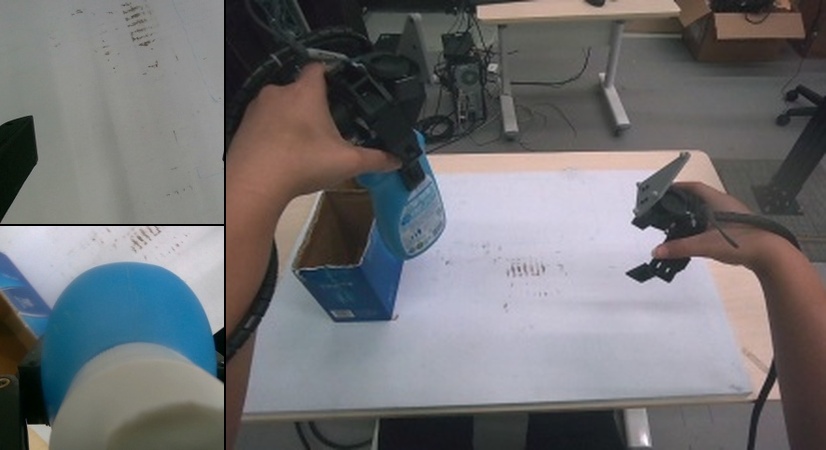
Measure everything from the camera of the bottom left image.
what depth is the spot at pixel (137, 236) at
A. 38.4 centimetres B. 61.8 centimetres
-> A
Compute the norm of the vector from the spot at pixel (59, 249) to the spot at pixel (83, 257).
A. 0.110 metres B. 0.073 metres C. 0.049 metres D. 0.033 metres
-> C
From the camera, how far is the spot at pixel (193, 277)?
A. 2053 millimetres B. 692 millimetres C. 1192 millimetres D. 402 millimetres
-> D
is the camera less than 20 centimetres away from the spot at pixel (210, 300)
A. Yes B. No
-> B
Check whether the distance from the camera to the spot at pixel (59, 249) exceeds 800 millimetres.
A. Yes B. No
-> B
